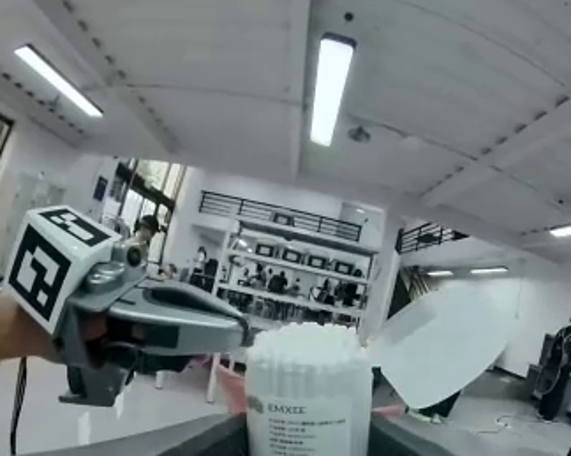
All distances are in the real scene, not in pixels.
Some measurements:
straight-line distance the spot at 427,219 to the spot at 337,37	3.38 m.
est. distance the spot at 242,145 to the spot at 259,243	1.57 m.
the spot at 242,145 depth	4.11 m.
deeper of the spot at 337,37 and the spot at 370,104	The spot at 370,104.
nearer to lens (the spot at 259,243 / the spot at 185,83)	The spot at 185,83.
the spot at 427,97 z distance from camera	2.18 m.
camera range to the spot at 427,219	4.07 m.
